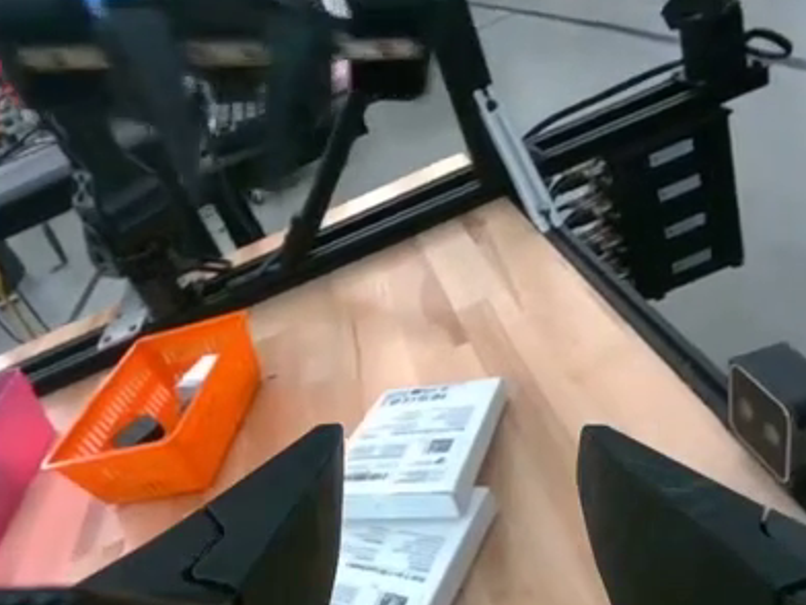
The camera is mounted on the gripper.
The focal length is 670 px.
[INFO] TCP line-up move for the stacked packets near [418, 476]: 0.003 m to the left and 0.126 m down
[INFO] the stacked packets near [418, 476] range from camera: 0.338 m
